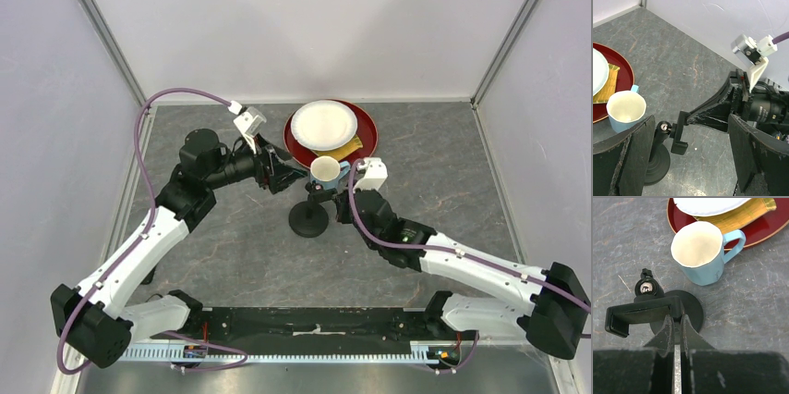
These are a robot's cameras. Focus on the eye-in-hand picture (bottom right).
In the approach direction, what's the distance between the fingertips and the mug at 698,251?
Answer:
13.0 centimetres from the fingertips.
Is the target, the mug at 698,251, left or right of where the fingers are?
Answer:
Should be right.
